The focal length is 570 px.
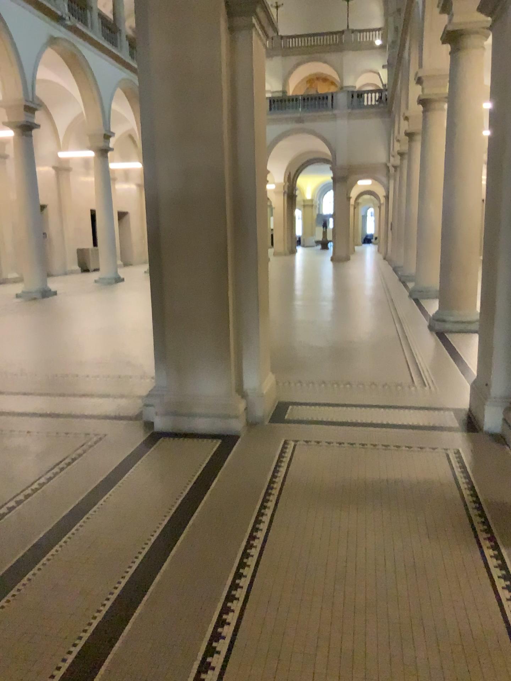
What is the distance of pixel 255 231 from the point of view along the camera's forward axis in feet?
14.8

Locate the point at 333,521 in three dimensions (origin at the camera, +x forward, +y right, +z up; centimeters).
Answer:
(299, 41, -99)

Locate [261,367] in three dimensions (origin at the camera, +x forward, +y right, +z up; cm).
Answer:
(466, 5, -28)

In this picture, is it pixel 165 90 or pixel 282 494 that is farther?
pixel 165 90

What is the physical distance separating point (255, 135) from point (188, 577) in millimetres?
3286

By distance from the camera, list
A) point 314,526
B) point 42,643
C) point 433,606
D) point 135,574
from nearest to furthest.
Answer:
point 42,643 → point 433,606 → point 135,574 → point 314,526

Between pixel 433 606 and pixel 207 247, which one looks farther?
pixel 207 247

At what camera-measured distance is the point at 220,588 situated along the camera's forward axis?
8.06 feet

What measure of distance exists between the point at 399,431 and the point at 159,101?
2.99 meters

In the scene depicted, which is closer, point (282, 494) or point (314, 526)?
point (314, 526)

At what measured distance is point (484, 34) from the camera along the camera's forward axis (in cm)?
445

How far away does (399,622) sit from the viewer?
7.23ft

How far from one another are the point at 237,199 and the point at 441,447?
2.32 meters

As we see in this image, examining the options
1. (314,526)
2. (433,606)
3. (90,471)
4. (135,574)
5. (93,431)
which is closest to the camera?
(433,606)

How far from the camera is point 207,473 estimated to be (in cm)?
363

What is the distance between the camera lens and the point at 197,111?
4.09 metres

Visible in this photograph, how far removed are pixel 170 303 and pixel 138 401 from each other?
41.4 inches

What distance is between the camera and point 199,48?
4039mm

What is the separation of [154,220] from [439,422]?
267 cm

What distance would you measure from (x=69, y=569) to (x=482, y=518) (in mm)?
2057

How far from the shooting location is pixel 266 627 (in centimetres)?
219

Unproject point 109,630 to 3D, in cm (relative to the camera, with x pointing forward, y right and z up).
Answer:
(219, -56, -115)

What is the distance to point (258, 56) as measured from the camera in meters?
4.40
